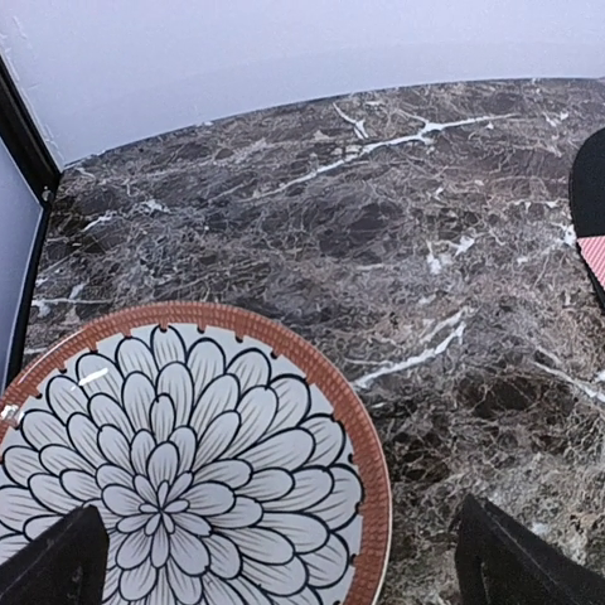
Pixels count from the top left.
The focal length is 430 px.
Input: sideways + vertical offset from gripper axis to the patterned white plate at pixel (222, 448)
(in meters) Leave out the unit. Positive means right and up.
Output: -0.027, -0.057
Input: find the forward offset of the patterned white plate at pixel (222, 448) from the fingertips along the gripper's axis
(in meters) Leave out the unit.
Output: 0.092
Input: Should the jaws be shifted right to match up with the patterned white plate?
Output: No.
